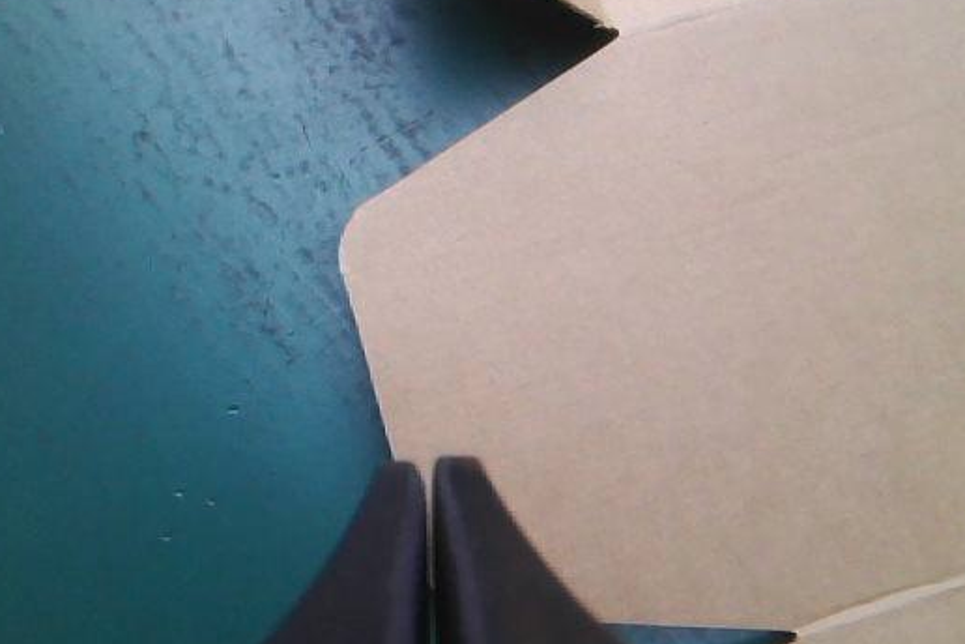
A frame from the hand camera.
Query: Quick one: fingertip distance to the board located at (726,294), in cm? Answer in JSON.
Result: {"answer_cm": 19.0}
